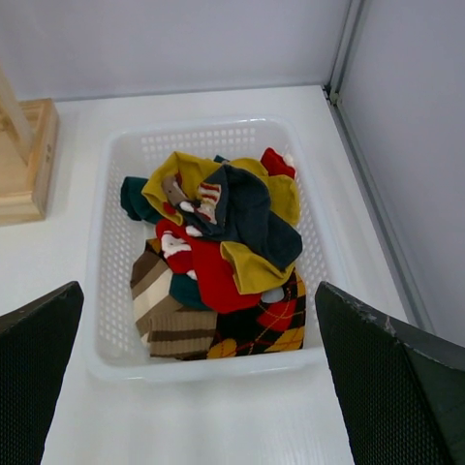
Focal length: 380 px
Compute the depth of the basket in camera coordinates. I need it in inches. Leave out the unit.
21.5
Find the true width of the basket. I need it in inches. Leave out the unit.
10.5
